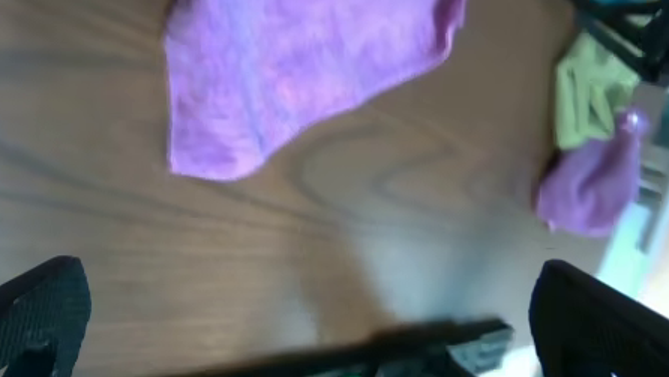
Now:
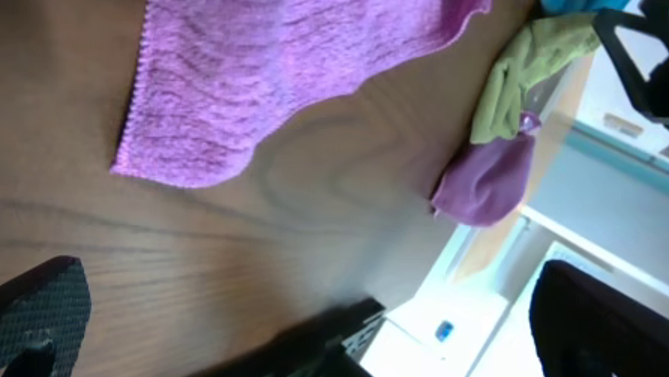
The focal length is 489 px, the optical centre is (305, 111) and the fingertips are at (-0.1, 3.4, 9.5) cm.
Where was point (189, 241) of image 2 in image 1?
[246, 228]
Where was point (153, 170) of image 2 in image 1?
[193, 168]
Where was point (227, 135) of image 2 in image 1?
[231, 139]
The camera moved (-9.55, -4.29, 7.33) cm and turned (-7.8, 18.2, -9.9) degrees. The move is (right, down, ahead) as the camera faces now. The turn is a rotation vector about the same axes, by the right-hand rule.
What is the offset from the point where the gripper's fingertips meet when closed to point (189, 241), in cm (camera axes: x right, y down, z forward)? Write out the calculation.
Match in image 1: (246, 228)
Lens distortion: small
Corrected for the turn = (246, 228) rotated by (7.8, -18.2, 9.9) degrees = (64, 140)
Shift in x = 64 - 189 = -125 px
Pixels from centre = 64 - 305 = -241 px
Depth = (focal length * move right - pixels from centre * move ahead) / shift = (489 * (-9.55) - (-241) * 7.33) / (-125) = (-4669.95 - (-1766.53)) / (-125) = -2903.42 / (-125) = 23.2 cm
Right of the camera = (x - centre x) * depth / focal length = (189 - 305) * 23.2 / 489 = -5.5 cm
Down from the camera = (y - centre y) * depth / focal length = (241 - 111) * 23.2 / 489 = 6.2 cm
Offset = (right, down, depth) - fingertips = (-5.5, 6.2, 23.2) - (-0.1, 3.4, 9.5) = (-5.4, 2.8, 13.7) cm
Between the fingers? no
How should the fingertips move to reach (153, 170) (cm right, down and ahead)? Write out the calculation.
Match in image 1: (193, 168)
Lens distortion: small
Corrected for the turn = (193, 168) rotated by (7.8, -18.2, 9.9) degrees = (8, 67)
Shift in x = 8 - 153 = -145 px
Pixels from centre = 8 - 305 = -297 px
Depth = (focal length * move right - pixels from centre * move ahead) / shift = (489 * (-9.55) - (-297) * 7.33) / (-145) = (-4669.95 - (-2177.01)) / (-145) = -2492.94 / (-145) = 17.2 cm
Right of the camera = (x - centre x) * depth / focal length = (153 - 305) * 17.2 / 489 = -5.3 cm
Down from the camera = (y - centre y) * depth / focal length = (170 - 111) * 17.2 / 489 = 2.1 cm
Offset = (right, down, depth) - fingertips = (-5.3, 2.1, 17.2) - (-0.1, 3.4, 9.5) = (-5.2, -1.3, 7.7) cm
Between the fingers? no
